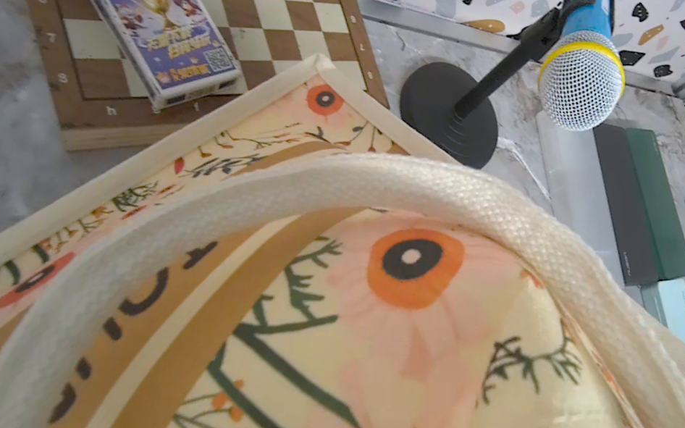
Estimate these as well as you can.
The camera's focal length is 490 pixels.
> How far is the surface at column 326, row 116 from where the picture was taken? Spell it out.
Twenty-nine centimetres.
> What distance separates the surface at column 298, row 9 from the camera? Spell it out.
Forty-three centimetres.
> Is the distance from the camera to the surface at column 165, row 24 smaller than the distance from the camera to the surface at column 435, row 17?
Yes.
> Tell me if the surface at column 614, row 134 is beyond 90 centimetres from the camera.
No.
